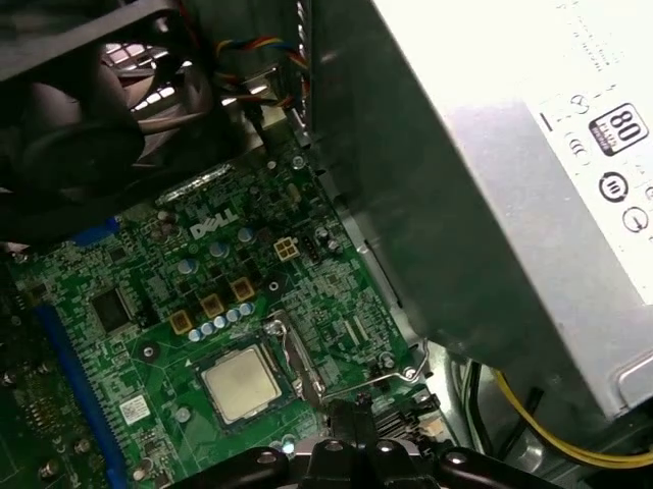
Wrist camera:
the depth at the green motherboard @ (153, 307)? Measure in millimetres. Answer in a sentence.
The photo places the green motherboard @ (153, 307) at a depth of 218 mm.

the depth at the surface at (154, 333)? Measure in millimetres. Answer in a sentence.
The photo places the surface at (154, 333) at a depth of 217 mm.

the depth at the surface at (61, 245)? Measure in millimetres. Answer in a sentence.
The photo places the surface at (61, 245) at a depth of 218 mm.

the depth at the small square silvery cpu @ (241, 385)? Measure in millimetres. Answer in a sentence.
The photo places the small square silvery cpu @ (241, 385) at a depth of 210 mm.

the depth at the surface at (621, 63)? Measure in millimetres. Answer in a sentence.
The photo places the surface at (621, 63) at a depth of 89 mm.

the depth at the surface at (541, 304)? Measure in millimetres. Answer in a sentence.
The photo places the surface at (541, 304) at a depth of 84 mm.

Between the surface at (622, 302) and the surface at (391, 126), which is at greater depth? Answer in a sentence.
Of the surface at (622, 302) and the surface at (391, 126), the one with the larger depth is the surface at (391, 126).

For this image, determine the depth of the surface at (580, 308). Measure in millimetres. Answer in a sentence.
Seen from the camera, the surface at (580, 308) lies at a depth of 83 mm.

